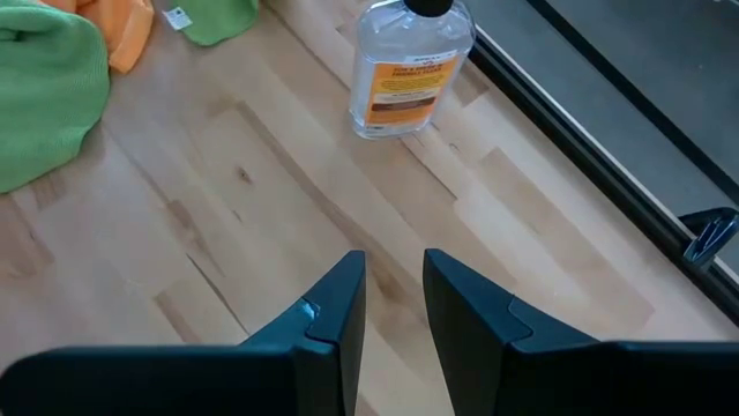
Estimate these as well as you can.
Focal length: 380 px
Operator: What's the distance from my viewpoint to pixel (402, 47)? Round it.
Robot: Maybe 26 cm.
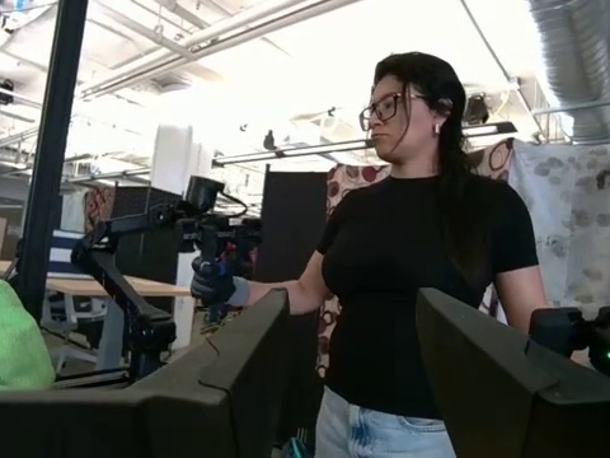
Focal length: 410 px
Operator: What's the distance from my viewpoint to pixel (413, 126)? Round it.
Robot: Maybe 74 cm.
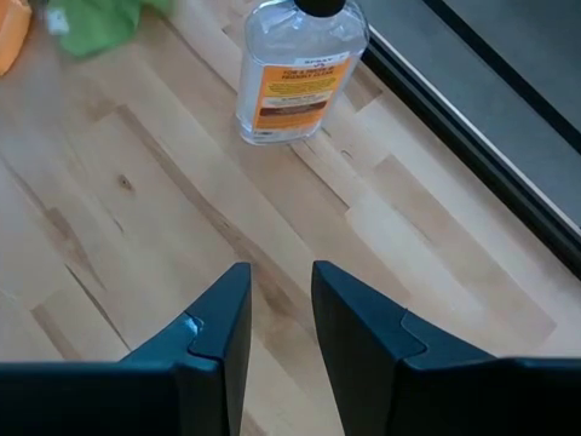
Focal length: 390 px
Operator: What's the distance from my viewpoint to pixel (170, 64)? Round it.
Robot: Maybe 39 cm.
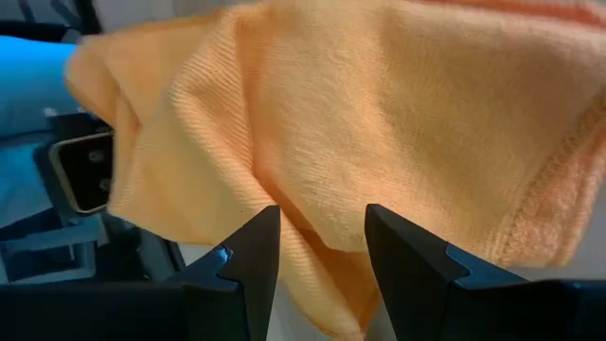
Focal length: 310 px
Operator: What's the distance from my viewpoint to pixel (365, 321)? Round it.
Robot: Maybe 14 cm.
